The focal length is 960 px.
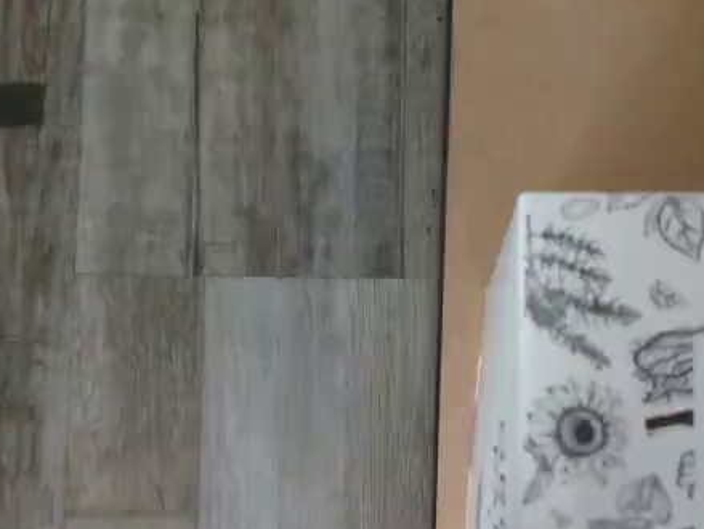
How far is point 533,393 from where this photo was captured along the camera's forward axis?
5.44 inches

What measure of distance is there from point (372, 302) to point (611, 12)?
147 millimetres

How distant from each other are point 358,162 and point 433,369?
0.091 metres

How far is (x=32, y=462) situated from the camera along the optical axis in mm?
401

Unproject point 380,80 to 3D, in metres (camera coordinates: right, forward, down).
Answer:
(0.012, 0.407, -0.077)

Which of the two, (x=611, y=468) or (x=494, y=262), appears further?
(x=494, y=262)

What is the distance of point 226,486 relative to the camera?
0.394 meters

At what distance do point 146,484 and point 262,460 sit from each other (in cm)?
4.7

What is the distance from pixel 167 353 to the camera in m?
0.402

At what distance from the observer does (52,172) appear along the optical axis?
414 millimetres

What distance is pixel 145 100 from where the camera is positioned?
0.414m

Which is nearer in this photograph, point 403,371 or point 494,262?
point 494,262

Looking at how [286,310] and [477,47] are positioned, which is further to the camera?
[286,310]

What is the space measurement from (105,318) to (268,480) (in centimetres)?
9.4

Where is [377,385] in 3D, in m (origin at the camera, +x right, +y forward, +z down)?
(0.010, 0.394, 0.050)

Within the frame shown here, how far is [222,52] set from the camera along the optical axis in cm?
41.4

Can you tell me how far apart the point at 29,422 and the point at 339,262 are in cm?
14.1

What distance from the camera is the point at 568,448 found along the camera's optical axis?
13.5cm

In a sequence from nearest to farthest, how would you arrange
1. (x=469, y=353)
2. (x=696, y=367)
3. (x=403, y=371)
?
(x=696, y=367) → (x=469, y=353) → (x=403, y=371)

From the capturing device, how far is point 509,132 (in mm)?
326

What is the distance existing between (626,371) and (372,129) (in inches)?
11.08

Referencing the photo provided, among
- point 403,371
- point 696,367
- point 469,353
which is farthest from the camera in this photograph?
point 403,371

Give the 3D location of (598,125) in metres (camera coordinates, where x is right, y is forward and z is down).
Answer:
(0.083, 0.323, -0.047)
